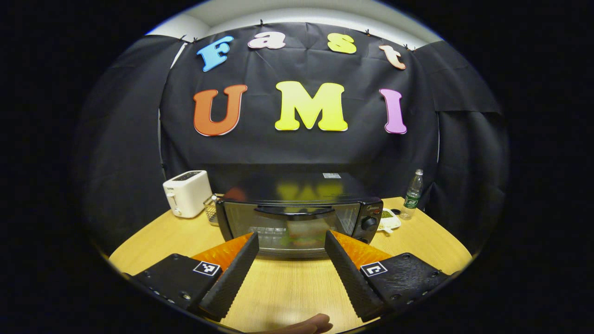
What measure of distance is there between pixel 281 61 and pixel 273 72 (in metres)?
0.093

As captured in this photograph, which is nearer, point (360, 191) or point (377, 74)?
point (360, 191)

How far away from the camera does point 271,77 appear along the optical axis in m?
0.567

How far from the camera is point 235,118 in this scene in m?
0.592

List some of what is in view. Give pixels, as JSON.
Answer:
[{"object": "glass door", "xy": [297, 218]}, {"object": "round light wooden table", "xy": [287, 287]}]

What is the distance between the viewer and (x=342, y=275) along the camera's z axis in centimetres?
7.7

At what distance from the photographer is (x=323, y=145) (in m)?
0.613

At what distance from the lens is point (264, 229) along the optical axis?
25.0 cm

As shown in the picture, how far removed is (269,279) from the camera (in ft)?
0.724

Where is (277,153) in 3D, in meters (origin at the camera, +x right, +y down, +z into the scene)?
(-0.075, -0.082, 0.617)

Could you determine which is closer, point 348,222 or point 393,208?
point 348,222

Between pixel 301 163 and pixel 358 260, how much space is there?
555mm

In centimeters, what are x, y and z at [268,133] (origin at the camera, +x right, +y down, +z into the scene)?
(-11.3, -17.7, 60.5)

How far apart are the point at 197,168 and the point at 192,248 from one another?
1.593 feet

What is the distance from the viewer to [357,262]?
0.078m

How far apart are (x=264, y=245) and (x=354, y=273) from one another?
0.246m

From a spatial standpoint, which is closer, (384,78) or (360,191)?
(360,191)

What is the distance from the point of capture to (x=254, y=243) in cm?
12.3
